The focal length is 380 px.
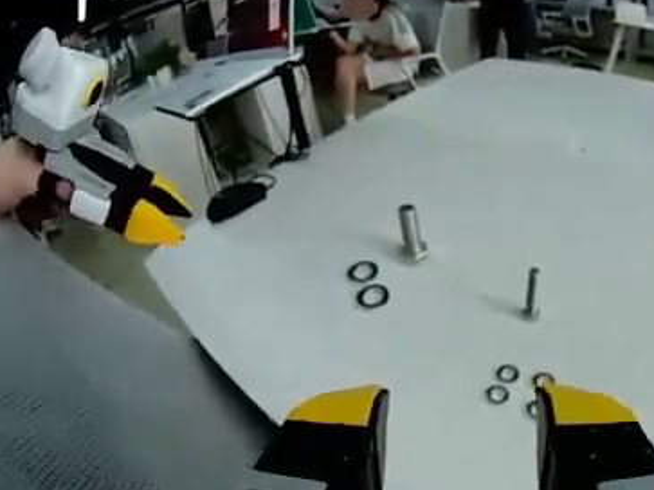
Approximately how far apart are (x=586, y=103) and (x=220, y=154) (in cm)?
233.3

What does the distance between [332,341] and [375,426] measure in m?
0.27

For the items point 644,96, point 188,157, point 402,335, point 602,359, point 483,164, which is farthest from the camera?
point 188,157

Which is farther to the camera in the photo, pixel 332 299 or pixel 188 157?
pixel 188 157

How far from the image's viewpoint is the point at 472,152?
0.57 m

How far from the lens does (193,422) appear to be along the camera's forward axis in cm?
32.1

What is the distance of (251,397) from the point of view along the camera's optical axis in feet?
1.07

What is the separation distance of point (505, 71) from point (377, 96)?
1509mm

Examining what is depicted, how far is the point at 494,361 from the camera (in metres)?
0.28

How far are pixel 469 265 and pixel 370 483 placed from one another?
333 mm

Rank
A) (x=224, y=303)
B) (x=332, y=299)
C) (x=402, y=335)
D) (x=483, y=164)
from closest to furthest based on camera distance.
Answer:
(x=402, y=335) < (x=332, y=299) < (x=224, y=303) < (x=483, y=164)

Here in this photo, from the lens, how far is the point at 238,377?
34.8cm

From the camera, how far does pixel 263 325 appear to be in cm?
39.4

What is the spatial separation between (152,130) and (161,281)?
1.62m

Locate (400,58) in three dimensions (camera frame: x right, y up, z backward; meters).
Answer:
(0.398, 1.138, -2.103)

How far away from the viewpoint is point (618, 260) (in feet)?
1.01

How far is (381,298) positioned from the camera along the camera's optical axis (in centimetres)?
37.6

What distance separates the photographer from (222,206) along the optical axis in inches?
23.54

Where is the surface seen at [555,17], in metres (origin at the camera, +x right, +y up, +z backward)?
(2.518, 2.751, -3.312)

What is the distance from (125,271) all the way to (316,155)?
182.9cm

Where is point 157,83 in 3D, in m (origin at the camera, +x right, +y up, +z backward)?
(-1.360, 1.131, -2.495)

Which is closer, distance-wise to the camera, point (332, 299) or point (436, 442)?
point (436, 442)

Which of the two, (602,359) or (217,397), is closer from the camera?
(602,359)
